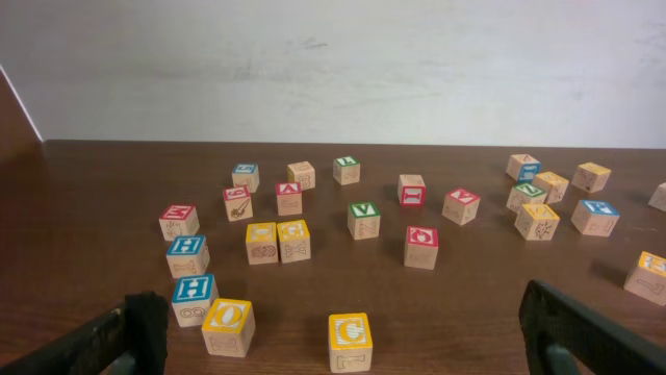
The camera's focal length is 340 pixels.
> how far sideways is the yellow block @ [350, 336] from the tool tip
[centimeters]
1.2 centimeters to the right
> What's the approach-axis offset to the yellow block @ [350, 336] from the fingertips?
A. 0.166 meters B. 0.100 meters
B
